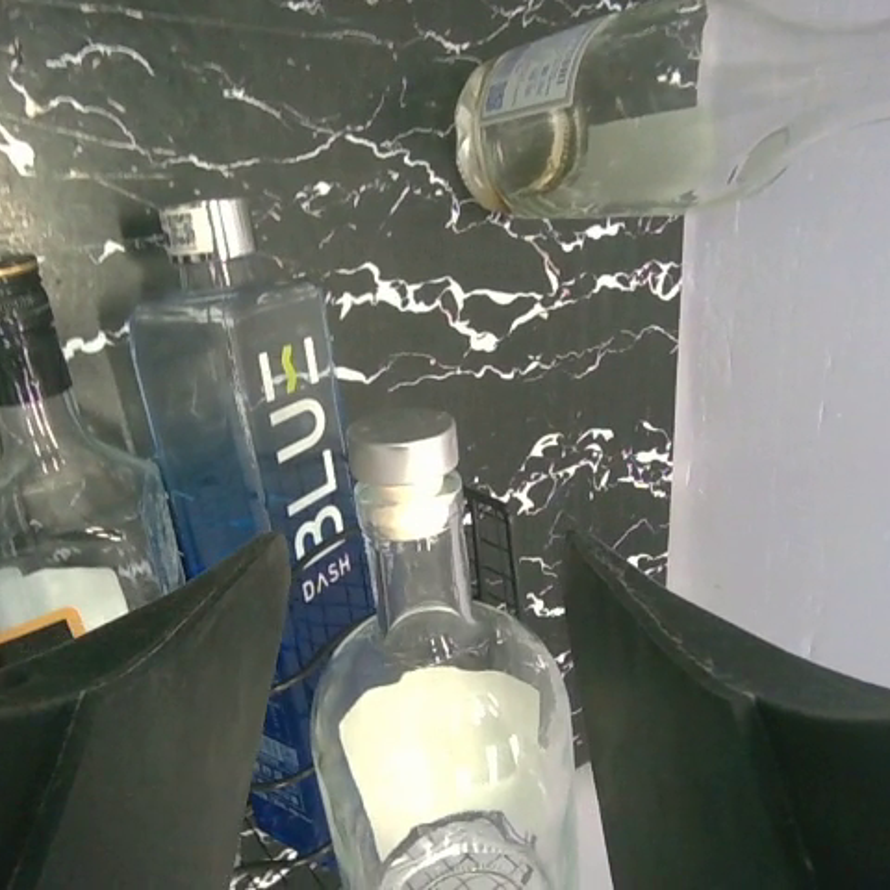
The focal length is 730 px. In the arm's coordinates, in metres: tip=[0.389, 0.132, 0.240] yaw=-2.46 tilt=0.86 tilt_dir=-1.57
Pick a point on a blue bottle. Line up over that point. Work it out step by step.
Blue bottle: at (234, 366)
Spot straight below the gripper: (162, 415)
Offset right in the image ≈ 0.017 m
Offset up in the image ≈ 0.022 m
Image right, in the arm's axes = (cos(yaw), sin(yaw)) = (cos(-2.46), sin(-2.46)) = (-0.777, -0.630)
Image up, in the arm's axes = (-sin(yaw), cos(yaw)) = (0.630, -0.777)
Move = offset right * image right + offset up * image up = 0.017 * (-0.777, -0.630) + 0.022 * (0.630, -0.777) = (0.001, -0.028) m
Goal = tip + move = (0.389, 0.132) + (0.001, -0.028) = (0.390, 0.104) m
Distance to move = sqrt(0.001^2 + (-0.028)^2) = 0.028 m
Already lined up (within 0.02 m)? 0.028 >= 0.02, so no
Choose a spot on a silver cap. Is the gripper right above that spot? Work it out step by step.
Silver cap: at (406, 445)
Spot straight below the gripper: (162, 415)
Offset right in the image ≈ 0.032 m
Offset up in the image ≈ 0.008 m, after correcting for the viewing angle (in raw pixels, the point is below the landing spot)
Image right, in the arm's axes = (cos(yaw), sin(yaw)) = (cos(-2.46), sin(-2.46)) = (-0.777, -0.630)
Image up, in the arm's axes = (-sin(yaw), cos(yaw)) = (0.630, -0.777)
Move = offset right * image right + offset up * image up = 0.032 * (-0.777, -0.630) + 0.008 * (0.630, -0.777) = (-0.020, -0.026) m
Goal = tip + move = (0.389, 0.132) + (-0.020, -0.026) = (0.369, 0.106) m
Distance to move = sqrt((-0.020)^2 + (-0.026)^2) = 0.033 m
Lined up (within 0.02 m)? 0.033 >= 0.02, so no
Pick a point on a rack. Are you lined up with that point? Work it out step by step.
Rack: at (267, 863)
Spot straight below the gripper: (162, 415)
Offset right in the image ≈ 0.028 m
Offset up in the image ≈ -0.221 m
Image right, in the arm's axes = (cos(yaw), sin(yaw)) = (cos(-2.46), sin(-2.46)) = (-0.777, -0.630)
Image up, in the arm's axes = (-sin(yaw), cos(yaw)) = (0.630, -0.777)
Move = offset right * image right + offset up * image up = 0.028 * (-0.777, -0.630) + (-0.221) * (0.630, -0.777) = (-0.161, 0.154) m
Goal = tip + move = (0.389, 0.132) + (-0.161, 0.154) = (0.228, 0.286) m
Distance to move = sqrt((-0.161)^2 + 0.154^2) = 0.223 m
Lined up (within 0.02 m)? 0.223 >= 0.02, so no
